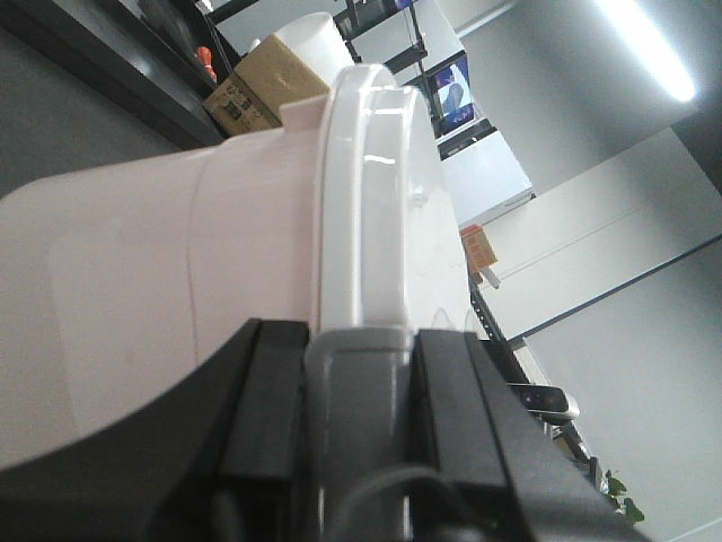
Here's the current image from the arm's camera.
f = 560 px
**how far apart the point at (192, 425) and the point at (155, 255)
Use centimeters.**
7.9 cm.

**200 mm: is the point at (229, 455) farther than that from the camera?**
No.

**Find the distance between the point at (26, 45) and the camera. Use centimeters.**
73.3 cm.

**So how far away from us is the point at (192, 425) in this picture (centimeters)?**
7.6 cm.

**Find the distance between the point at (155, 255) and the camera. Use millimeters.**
146 mm.

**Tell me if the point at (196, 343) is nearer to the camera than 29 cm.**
Yes.

